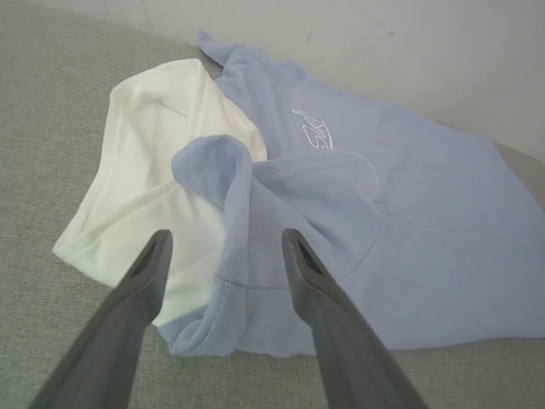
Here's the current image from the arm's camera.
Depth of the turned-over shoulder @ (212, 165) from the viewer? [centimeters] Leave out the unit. 17
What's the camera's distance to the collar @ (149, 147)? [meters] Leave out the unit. 0.19
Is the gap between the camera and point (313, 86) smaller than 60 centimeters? yes
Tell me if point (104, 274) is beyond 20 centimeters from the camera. no
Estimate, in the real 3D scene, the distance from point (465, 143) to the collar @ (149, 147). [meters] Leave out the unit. 0.40
